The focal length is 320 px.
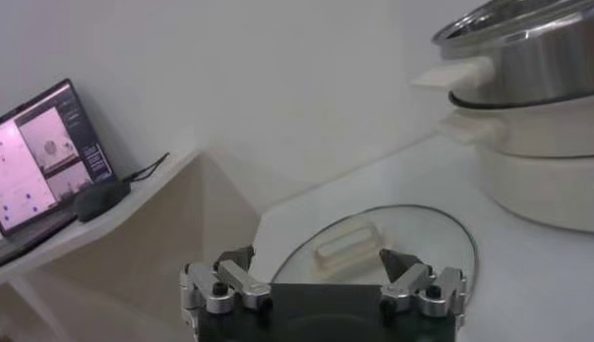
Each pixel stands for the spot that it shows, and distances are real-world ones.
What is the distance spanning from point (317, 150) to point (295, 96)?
12.7 cm

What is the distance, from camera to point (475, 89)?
12.41 inches

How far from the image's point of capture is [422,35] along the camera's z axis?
62.0 centimetres

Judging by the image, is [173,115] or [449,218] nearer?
[449,218]

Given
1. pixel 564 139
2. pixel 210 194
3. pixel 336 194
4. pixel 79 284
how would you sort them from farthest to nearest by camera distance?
pixel 79 284, pixel 210 194, pixel 336 194, pixel 564 139

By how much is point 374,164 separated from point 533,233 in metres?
0.377

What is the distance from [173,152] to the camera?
29.77 inches

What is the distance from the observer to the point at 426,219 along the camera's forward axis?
44.7cm

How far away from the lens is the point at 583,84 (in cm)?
23.6

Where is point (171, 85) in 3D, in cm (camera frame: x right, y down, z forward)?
(-27.1, -18.6, 70.5)

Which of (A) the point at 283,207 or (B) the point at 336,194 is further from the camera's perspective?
(A) the point at 283,207

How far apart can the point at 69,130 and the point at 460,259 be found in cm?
80.2

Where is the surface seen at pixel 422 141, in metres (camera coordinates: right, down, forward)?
(0.267, -0.064, 0.681)

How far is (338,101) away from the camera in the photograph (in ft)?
2.232

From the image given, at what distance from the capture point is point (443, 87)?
0.294 meters

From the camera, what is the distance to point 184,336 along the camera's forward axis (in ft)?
3.101

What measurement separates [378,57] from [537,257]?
0.462 m

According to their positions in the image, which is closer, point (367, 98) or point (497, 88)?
point (497, 88)

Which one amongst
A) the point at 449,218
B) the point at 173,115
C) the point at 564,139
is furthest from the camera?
the point at 173,115

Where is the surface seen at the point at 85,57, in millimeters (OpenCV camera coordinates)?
(-457, -244, 705)

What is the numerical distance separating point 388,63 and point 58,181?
0.778 m

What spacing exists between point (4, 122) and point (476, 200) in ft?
3.217

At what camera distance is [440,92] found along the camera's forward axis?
0.651m
